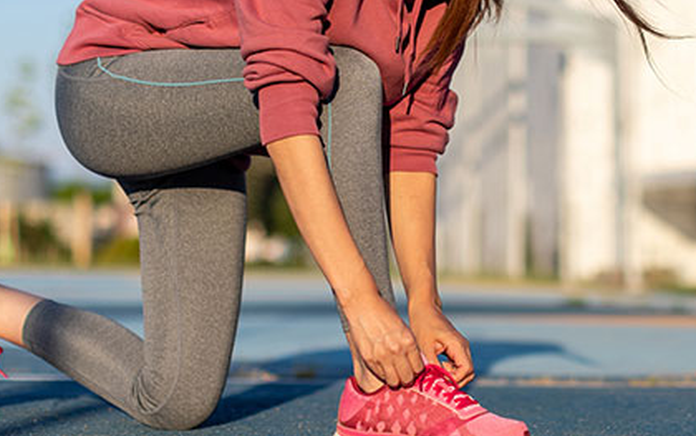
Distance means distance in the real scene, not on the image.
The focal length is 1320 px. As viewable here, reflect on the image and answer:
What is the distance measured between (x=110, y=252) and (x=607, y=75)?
11.2 m

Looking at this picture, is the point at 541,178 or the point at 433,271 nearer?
the point at 433,271

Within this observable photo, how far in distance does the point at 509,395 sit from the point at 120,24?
1.60 metres

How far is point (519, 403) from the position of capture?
334cm

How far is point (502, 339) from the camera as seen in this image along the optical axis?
21.0ft

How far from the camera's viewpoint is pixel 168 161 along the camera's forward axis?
2510mm

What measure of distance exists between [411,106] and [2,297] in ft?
3.17

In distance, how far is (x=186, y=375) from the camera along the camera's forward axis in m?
2.62

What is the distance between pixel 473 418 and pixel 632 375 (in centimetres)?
227

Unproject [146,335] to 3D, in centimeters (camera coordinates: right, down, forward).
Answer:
(-41, 24, 275)

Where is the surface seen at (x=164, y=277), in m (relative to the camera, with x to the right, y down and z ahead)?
(-0.37, 0.12, 2.72)

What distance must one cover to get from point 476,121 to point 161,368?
27857 mm

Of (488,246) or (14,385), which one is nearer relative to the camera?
(14,385)

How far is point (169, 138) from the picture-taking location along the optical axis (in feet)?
8.10

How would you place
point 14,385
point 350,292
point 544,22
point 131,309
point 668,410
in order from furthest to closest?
point 544,22
point 131,309
point 14,385
point 668,410
point 350,292

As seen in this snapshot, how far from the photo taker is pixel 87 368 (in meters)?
2.76

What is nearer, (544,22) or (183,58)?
(183,58)

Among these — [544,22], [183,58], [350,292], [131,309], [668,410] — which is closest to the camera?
[350,292]

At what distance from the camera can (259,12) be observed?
2.12 metres

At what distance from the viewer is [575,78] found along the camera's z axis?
93.6 ft

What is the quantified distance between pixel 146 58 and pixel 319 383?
1704mm

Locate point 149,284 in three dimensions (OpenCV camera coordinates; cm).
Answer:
(-40, 14, 275)

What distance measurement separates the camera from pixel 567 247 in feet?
73.3
